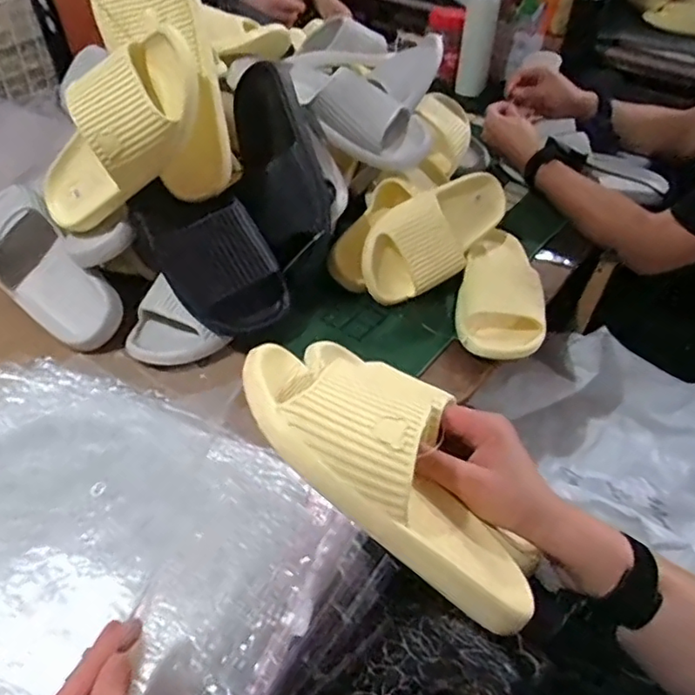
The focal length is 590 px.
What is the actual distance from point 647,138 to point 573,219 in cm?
42.7

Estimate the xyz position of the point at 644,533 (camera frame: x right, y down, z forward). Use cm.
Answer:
(35.7, 22.4, 69.6)

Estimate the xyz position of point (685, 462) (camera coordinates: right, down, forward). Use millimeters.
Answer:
(524, 178, 895)

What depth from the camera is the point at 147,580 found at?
48.2 cm

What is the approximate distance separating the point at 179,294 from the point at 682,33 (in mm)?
1470

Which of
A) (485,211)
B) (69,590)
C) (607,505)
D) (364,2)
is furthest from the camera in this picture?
(364,2)

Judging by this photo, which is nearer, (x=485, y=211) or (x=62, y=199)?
(x=62, y=199)

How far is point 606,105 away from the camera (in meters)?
1.16

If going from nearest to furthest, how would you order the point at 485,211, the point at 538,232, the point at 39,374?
1. the point at 39,374
2. the point at 485,211
3. the point at 538,232

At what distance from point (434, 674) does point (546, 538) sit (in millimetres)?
203

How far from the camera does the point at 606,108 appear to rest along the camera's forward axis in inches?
45.73

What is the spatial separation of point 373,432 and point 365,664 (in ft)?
1.01

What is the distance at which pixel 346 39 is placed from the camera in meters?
1.04

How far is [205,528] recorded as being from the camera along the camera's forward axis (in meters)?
0.52

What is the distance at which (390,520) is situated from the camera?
0.35 meters

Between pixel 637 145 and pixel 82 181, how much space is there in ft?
3.56

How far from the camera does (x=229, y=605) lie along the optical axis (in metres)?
0.47

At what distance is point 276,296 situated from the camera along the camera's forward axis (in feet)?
2.21

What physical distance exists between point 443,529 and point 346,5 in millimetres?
1658

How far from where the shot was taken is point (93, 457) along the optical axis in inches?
22.22

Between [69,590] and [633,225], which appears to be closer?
[69,590]

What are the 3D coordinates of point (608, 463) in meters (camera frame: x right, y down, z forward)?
(0.396, 0.177, 0.880)

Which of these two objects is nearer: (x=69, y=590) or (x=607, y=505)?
(x=69, y=590)
